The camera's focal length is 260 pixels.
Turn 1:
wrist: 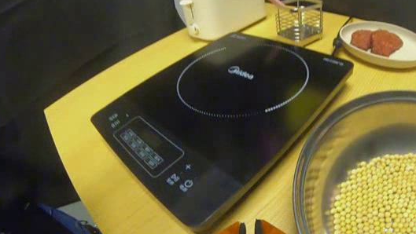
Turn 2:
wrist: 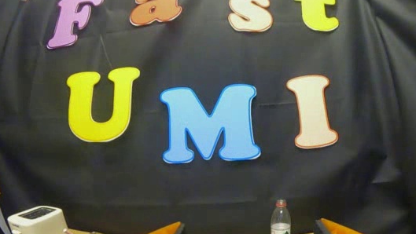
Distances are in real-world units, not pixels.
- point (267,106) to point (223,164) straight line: 10.7 inches.
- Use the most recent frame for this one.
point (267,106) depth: 33.1 inches.
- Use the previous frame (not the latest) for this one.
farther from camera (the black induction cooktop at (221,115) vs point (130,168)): The black induction cooktop at (221,115).
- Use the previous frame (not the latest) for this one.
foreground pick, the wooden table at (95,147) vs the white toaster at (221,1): The wooden table.
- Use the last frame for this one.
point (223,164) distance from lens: 33.1 inches.
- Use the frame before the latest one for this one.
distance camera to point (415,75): 13.5 inches.
